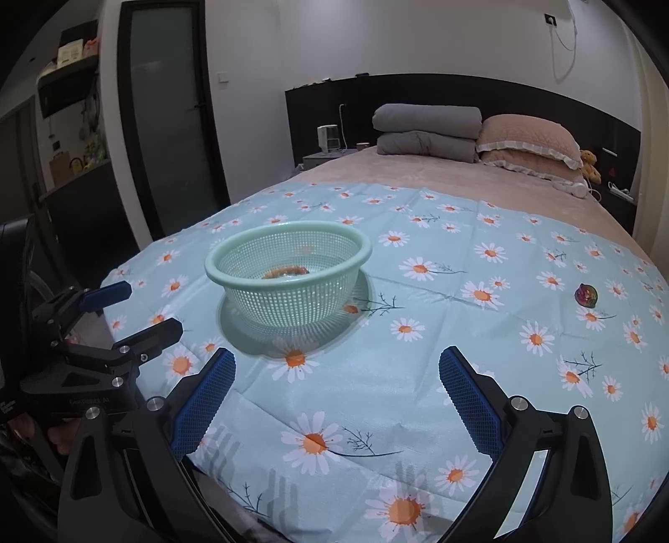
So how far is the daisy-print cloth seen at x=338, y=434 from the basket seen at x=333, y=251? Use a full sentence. The straight-line distance between the daisy-print cloth seen at x=338, y=434 and the basket seen at x=333, y=251 is 26.4 centimetres.
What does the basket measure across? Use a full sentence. The span of the basket from edge to edge is 14.7 centimetres.
